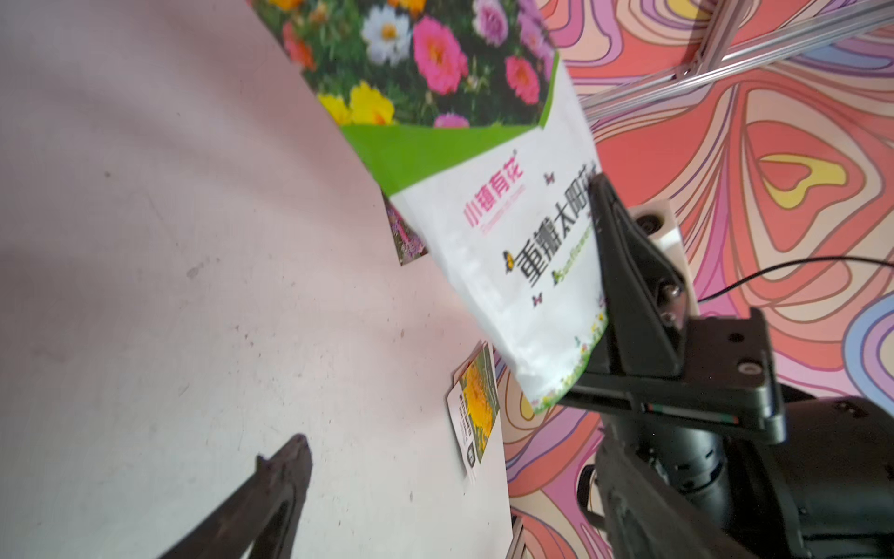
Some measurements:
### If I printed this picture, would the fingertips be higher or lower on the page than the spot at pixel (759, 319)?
Lower.

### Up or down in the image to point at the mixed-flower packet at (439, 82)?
Up.

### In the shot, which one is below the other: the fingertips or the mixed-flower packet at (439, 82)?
The fingertips.

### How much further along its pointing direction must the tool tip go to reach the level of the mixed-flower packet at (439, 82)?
~3.2 centimeters.

